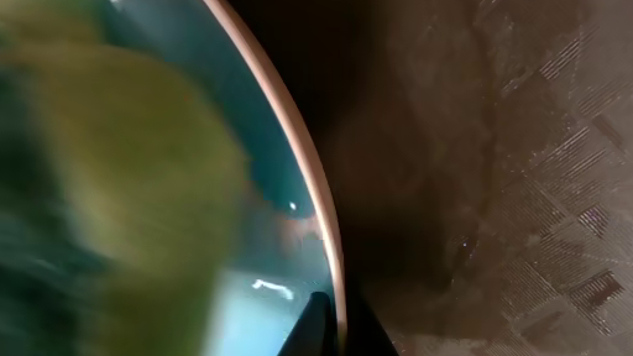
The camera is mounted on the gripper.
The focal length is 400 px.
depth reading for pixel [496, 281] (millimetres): 82
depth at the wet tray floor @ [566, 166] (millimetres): 69
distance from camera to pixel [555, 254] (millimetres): 75
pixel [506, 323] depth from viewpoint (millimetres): 85
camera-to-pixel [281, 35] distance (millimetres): 81
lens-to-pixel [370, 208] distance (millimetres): 87
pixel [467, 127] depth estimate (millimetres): 73
